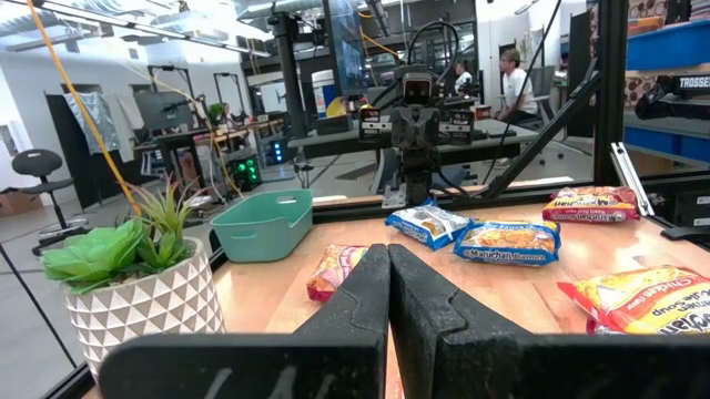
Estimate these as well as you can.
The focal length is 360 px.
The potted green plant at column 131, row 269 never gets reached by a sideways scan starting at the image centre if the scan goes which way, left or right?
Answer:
Right.
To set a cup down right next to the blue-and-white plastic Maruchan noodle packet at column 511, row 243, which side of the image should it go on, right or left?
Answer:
Right.
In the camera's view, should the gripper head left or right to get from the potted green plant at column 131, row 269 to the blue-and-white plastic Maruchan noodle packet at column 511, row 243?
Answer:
Right.
